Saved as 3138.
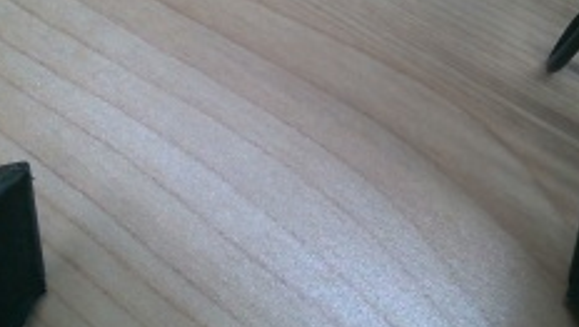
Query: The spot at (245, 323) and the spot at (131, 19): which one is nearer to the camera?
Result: The spot at (245, 323).
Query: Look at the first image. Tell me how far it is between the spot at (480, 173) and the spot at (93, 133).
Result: About 7.7 cm.
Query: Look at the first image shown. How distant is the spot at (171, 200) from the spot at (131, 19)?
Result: About 4.5 cm.
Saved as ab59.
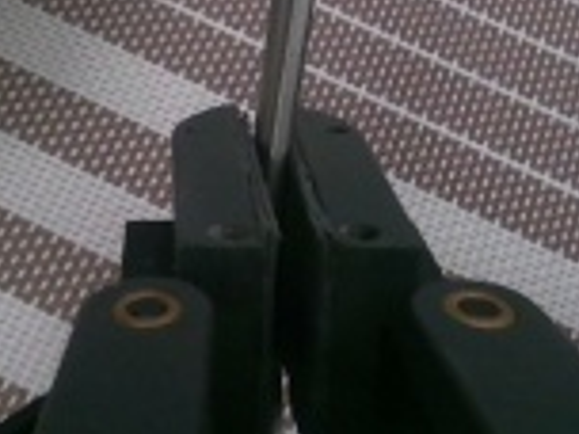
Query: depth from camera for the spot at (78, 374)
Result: About 6.2 cm.
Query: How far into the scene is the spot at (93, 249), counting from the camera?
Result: About 12.8 cm.
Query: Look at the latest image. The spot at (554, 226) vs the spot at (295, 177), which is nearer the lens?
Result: The spot at (295, 177).
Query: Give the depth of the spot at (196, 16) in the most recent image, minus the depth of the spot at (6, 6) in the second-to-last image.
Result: 2.3 cm.
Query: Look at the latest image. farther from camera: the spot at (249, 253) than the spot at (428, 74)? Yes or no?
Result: No.
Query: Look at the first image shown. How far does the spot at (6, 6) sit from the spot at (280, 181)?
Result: About 7.6 cm.
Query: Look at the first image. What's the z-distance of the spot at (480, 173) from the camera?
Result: About 10.8 cm.
